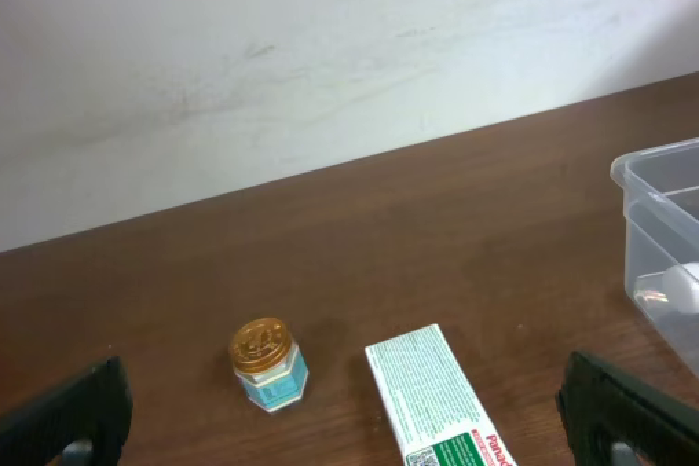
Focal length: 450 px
**Question:** how far is the small gold-lidded jar from the camera along each axis (x right, y down, z forward)? give three numbers in centimetres.
**Answer:** (-5.4, 8.1, 27.9)

